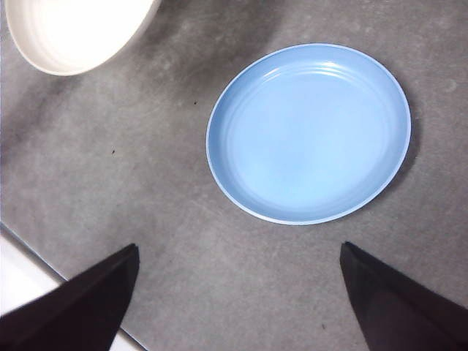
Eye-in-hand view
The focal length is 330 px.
left/right shift for the white plate at 74,30	left 0.177 m
TCP to the white plate at 74,30 along tool axis	0.282 m
